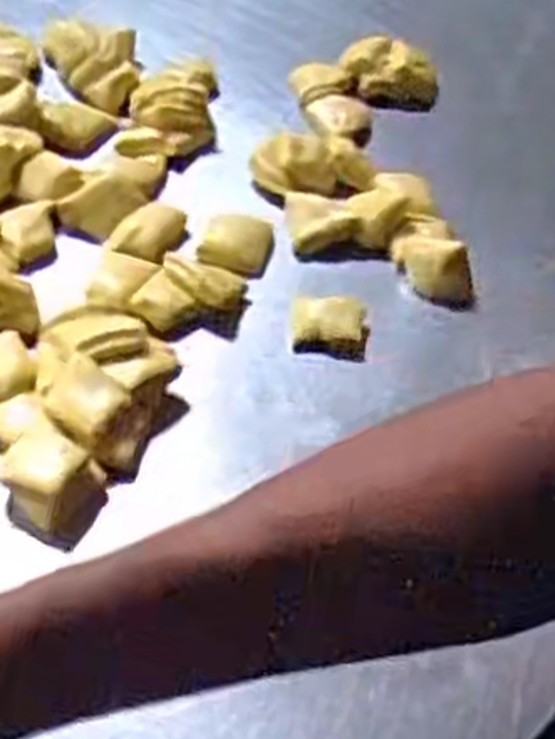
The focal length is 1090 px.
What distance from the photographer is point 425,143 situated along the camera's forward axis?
2.697 ft

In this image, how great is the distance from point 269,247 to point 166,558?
0.380 meters

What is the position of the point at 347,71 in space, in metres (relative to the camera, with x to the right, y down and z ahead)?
(0.050, -0.213, 0.781)

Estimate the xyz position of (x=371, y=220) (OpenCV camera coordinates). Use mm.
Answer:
(58, -92, 678)

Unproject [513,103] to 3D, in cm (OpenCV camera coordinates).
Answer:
(18.0, -20.4, 84.3)

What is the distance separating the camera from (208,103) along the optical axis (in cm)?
75.4

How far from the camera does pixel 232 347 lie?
622 millimetres

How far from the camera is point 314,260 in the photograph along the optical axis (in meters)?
0.672

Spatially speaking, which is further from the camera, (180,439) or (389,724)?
(180,439)

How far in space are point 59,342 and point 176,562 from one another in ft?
0.955

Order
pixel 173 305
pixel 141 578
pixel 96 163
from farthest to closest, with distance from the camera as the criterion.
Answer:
pixel 96 163 > pixel 173 305 > pixel 141 578

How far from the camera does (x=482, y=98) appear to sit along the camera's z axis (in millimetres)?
828

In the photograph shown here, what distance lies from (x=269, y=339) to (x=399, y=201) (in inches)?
5.02

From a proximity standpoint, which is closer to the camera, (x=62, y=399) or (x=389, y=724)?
(x=389, y=724)

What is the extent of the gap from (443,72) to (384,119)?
0.065 meters

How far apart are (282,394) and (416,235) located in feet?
0.458

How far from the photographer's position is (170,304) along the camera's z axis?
0.621 m

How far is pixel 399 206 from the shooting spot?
67.9 cm

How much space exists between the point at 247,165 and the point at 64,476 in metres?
0.292

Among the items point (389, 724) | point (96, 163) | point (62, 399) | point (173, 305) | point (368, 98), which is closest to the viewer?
point (389, 724)

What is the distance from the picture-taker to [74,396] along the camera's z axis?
1.797ft

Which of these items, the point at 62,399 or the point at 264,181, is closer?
the point at 62,399

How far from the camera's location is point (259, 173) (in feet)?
2.372
